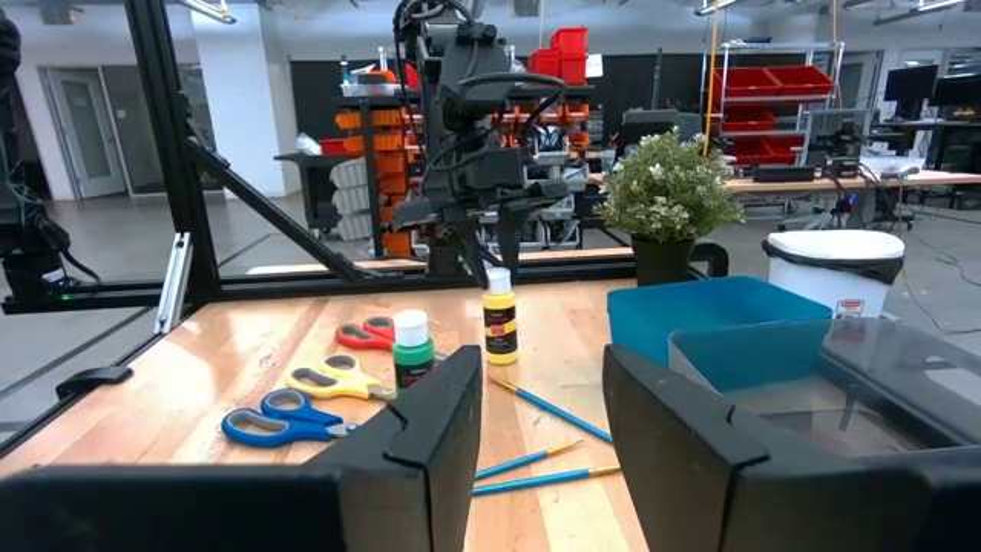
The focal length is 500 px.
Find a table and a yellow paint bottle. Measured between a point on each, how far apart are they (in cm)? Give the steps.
Table: pixel (529, 365), depth ≈ 52.3 cm
Yellow paint bottle: pixel (501, 328), depth ≈ 50.8 cm
Difference across the image ≈ 5.0 cm
Depth difference = 52.3 − 50.8 = 1.5 cm
Distance = √(difference across the image² + depth difference²) = √(5.0² + 1.5²) = 5.2 cm
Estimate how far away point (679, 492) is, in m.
0.072
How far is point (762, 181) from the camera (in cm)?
243.1
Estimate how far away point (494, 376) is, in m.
0.492
